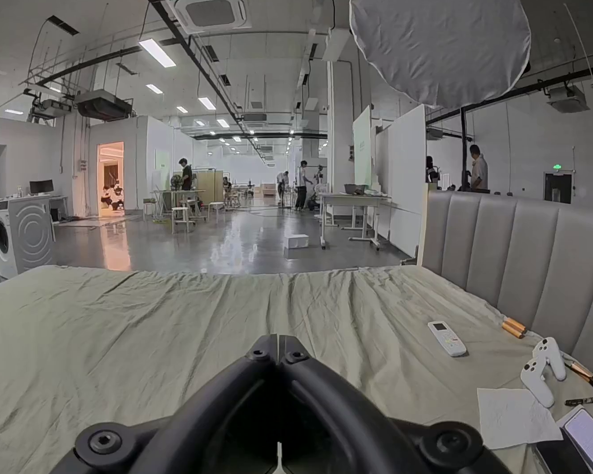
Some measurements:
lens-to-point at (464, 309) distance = 2 feet
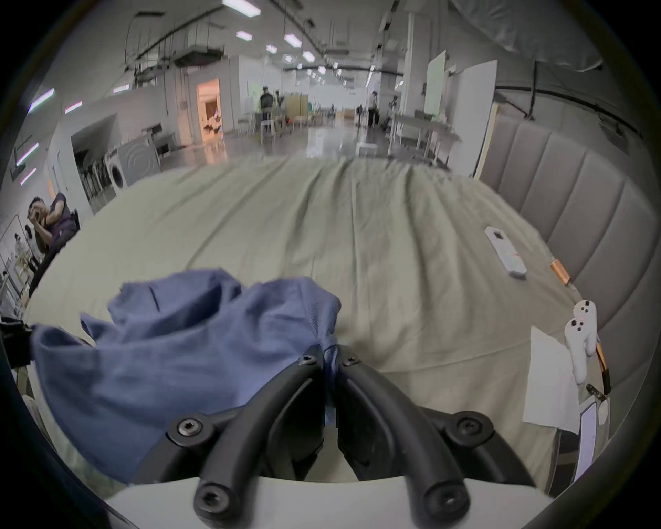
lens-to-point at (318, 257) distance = 1 foot
